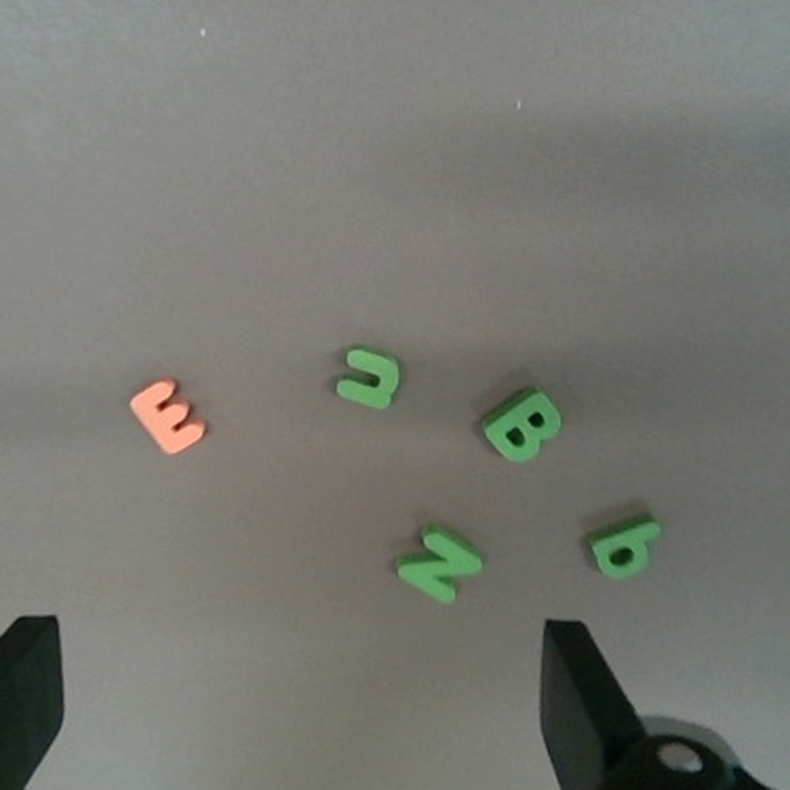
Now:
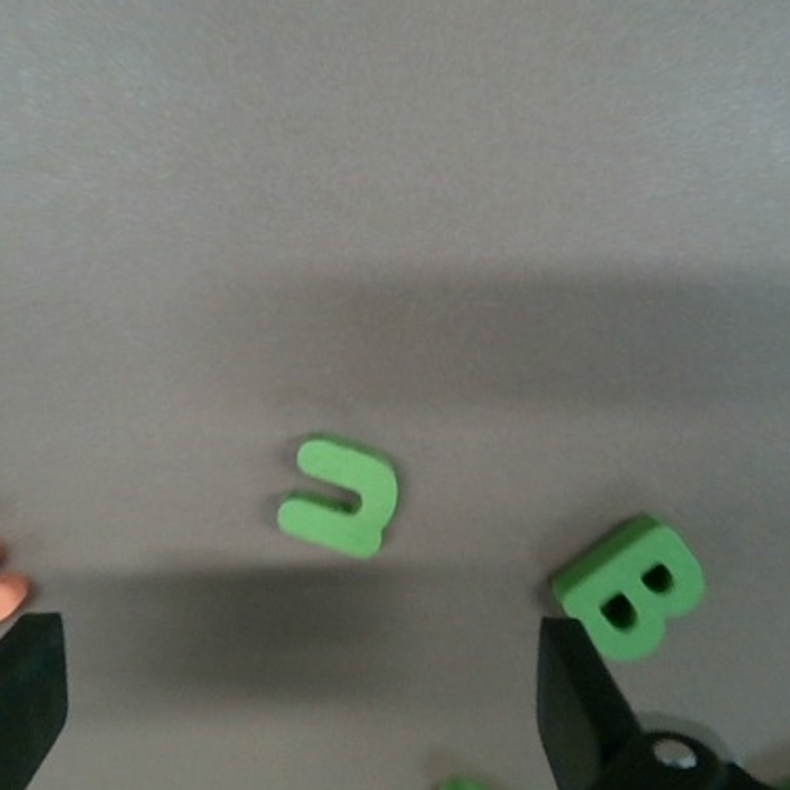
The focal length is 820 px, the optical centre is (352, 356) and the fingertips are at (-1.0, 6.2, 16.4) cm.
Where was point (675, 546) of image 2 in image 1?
[544, 404]
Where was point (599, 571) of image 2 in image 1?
[505, 416]
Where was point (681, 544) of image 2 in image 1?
[548, 402]
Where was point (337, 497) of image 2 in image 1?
[367, 378]
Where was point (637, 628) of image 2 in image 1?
[525, 445]
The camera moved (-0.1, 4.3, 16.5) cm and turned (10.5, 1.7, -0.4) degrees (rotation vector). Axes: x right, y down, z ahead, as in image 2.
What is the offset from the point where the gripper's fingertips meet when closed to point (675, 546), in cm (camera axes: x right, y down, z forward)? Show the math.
In image 1: (544, 404)
Lens distortion: small
Without the rotation = (544, 404) rotated by (-10.5, -1.7, 0.4) degrees = (523, 559)
Disparity in x = 523 - 675 = -152 px
Pixels from centre = 523 - 352 = 171 px
Depth = (focal length × move right - pixels from centre × move ahead) / disparity = (820 × (-0.1) - 171 × 16.5) / (-152) = (-82 - 2821.5) / (-152) = -2903.5 / (-152) = 19.1 cm
Right of the camera = (x - centre x) × depth / focal length = (675 - 352) × 19.1 / 820 = 7.5 cm
Down from the camera = (y - centre y) × depth / focal length = (546 - 356) × 19.1 / 820 = 4.4 cm
Offset = (right, down, depth) - fingertips = (7.5, 4.4, 19.1) - (-1.0, 6.2, 16.4) = (8.5, -1.8, 2.7) cm
Would closing now pinch that exact spot? no
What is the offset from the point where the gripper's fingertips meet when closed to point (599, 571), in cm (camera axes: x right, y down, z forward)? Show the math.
In image 1: (505, 416)
Lens distortion: small
Without the rotation = (505, 416) rotated by (-10.5, -1.7, 0.4) degrees = (483, 571)
Disparity in x = 483 - 599 = -116 px
Pixels from centre = 483 - 352 = 131 px
Depth = (focal length × move right - pixels from centre × move ahead) / disparity = (820 × (-0.1) - 131 × 16.5) / (-116) = (-82 - 2161.5) / (-116) = -2243.5 / (-116) = 19.3 cm
Right of the camera = (x - centre x) × depth / focal length = (599 - 352) × 19.3 / 820 = 5.8 cm
Down from the camera = (y - centre y) × depth / focal length = (571 - 356) × 19.3 / 820 = 5.1 cm
Offset = (right, down, depth) - fingertips = (5.8, 5.1, 19.3) - (-1.0, 6.2, 16.4) = (6.8, -1.1, 2.9) cm
Would closing now pinch that exact spot? no
